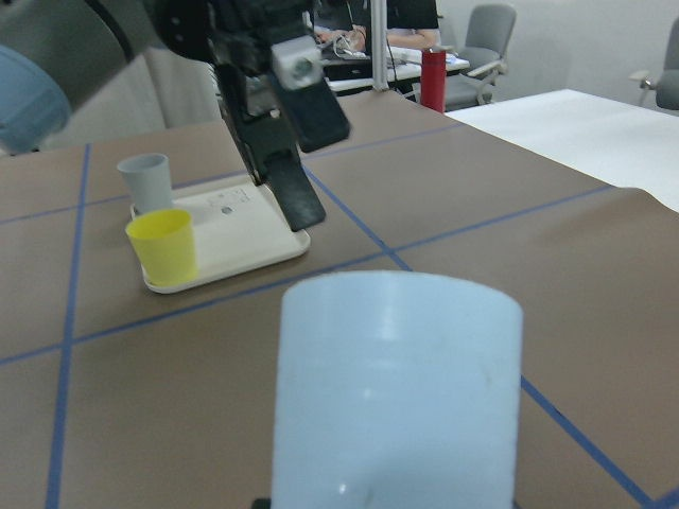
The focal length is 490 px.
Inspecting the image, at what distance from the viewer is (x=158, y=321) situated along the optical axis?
0.56m

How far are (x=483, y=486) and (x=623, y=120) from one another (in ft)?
4.93

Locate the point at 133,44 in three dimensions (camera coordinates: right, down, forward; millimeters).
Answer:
(-159, -160, 376)

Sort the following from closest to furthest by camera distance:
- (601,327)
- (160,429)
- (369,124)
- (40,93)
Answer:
(40,93)
(160,429)
(601,327)
(369,124)

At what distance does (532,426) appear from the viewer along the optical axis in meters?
0.41

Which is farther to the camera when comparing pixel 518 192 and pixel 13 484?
pixel 518 192

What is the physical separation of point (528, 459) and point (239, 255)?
1.449ft

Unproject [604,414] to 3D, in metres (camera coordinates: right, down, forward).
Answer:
(0.221, 0.136, 0.411)

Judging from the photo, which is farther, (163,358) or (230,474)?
(163,358)

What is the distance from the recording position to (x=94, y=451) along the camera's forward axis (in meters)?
0.42

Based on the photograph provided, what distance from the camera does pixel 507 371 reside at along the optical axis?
4.24 inches

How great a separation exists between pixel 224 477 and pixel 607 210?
0.62 meters

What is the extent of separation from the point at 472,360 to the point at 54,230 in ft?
2.77

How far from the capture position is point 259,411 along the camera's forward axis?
0.44 metres

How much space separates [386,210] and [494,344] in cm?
66.0

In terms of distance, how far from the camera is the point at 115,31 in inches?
14.29

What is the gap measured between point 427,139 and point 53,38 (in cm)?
79.1

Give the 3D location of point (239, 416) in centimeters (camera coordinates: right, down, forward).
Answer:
(-9.1, 14.6, 43.8)

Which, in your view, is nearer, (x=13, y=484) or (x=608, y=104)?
(x=13, y=484)

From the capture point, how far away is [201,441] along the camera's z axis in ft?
1.37

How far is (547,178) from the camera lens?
2.672ft

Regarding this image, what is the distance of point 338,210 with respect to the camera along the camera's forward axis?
0.77 metres

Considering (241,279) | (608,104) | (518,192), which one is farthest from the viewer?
(608,104)
